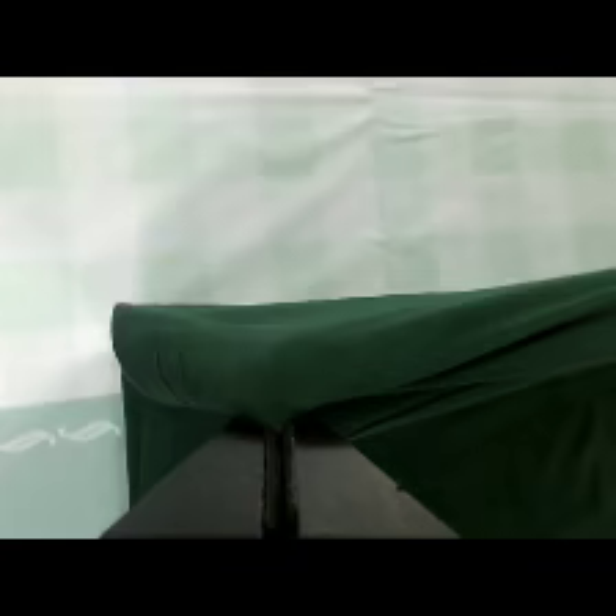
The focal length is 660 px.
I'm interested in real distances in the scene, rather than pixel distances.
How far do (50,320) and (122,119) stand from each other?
120 mm

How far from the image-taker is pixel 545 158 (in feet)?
1.501

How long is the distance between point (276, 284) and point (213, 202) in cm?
6.1

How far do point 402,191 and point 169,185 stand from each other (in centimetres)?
14.9

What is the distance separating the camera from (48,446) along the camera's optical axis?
355 mm

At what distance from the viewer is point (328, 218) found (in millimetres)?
407

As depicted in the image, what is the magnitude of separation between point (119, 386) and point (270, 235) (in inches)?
4.89

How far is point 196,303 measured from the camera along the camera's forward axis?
0.378 m

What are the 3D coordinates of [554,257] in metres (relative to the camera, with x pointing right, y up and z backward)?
(0.184, 0.043, -0.456)

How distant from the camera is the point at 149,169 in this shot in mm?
377

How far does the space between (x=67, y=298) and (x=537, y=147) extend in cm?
32.6

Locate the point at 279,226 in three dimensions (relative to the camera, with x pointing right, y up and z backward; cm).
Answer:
(-0.5, 5.5, -39.8)

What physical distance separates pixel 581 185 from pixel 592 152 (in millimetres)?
27

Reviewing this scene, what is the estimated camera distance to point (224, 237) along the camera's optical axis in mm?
387

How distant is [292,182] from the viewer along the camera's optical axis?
1.318 feet

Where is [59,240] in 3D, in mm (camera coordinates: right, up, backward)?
(-124, 43, -360)

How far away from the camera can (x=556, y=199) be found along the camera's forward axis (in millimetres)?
458

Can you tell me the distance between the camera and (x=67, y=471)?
0.358m
